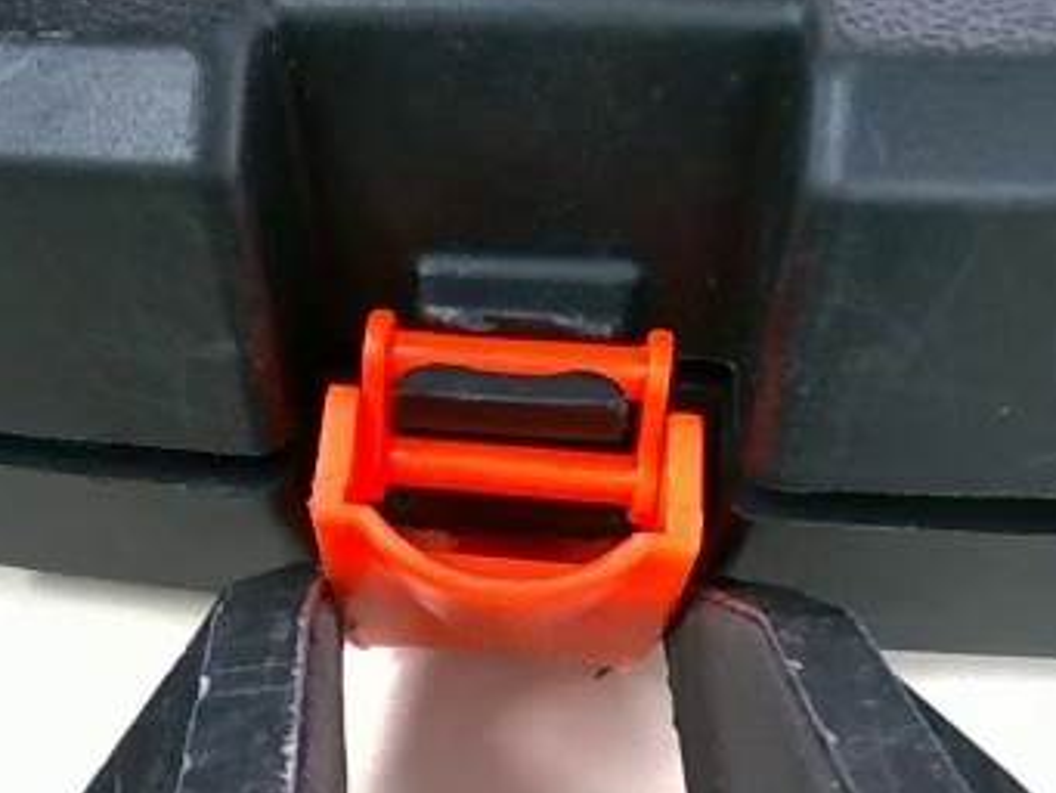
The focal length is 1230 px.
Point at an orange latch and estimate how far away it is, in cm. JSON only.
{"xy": [438, 590], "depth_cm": 9.1}
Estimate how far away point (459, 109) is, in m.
0.076
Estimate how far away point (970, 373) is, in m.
0.075
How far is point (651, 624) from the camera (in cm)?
9.6
